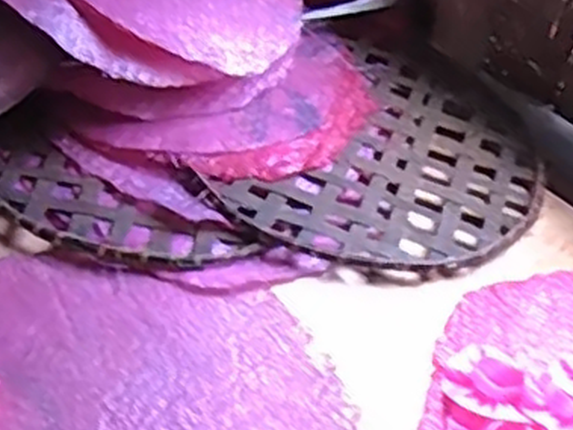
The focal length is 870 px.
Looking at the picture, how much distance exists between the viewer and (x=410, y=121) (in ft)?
3.080

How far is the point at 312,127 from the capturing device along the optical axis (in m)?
0.885

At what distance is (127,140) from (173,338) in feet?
0.727

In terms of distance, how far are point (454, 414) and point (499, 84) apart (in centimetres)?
53.5

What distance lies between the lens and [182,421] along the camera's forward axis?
64.1 cm

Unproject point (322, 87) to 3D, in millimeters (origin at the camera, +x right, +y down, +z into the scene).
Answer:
(38, -140, 939)

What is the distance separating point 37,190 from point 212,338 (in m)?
0.220

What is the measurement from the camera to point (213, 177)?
0.803m

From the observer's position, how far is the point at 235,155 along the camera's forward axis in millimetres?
825

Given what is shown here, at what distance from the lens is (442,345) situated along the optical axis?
2.411 feet

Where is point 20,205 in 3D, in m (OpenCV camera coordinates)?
(-0.235, -0.009, 0.750)

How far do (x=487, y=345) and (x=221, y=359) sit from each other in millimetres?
220

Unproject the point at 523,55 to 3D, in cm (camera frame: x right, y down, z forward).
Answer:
(29.0, -19.8, 108.0)

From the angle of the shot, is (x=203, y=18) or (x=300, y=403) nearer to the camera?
(x=300, y=403)

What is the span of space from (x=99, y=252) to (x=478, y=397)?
0.325 m

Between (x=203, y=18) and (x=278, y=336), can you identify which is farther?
(x=203, y=18)

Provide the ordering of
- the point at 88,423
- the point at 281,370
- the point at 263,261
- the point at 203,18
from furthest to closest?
the point at 203,18
the point at 263,261
the point at 281,370
the point at 88,423

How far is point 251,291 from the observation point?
738mm

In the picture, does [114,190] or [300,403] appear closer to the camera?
[300,403]

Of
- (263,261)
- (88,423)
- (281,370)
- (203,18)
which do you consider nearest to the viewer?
(88,423)

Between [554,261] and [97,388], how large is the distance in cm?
43.5

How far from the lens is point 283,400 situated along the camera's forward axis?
2.203 feet

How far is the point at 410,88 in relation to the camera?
982mm
